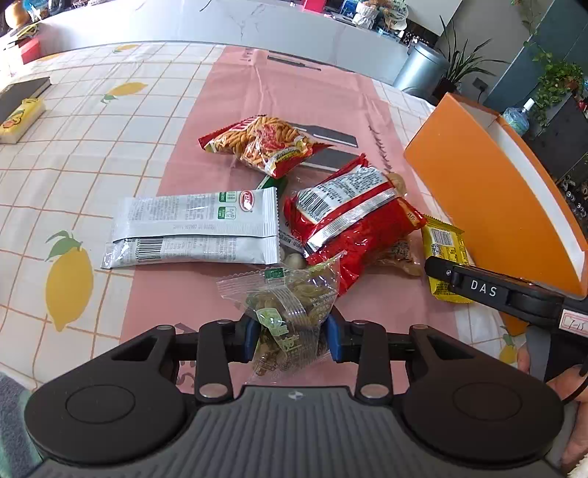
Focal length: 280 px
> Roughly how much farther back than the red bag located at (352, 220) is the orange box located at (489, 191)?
5.1 cm
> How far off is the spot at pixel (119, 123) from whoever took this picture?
24.1 cm
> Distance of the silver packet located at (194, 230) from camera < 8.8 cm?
No
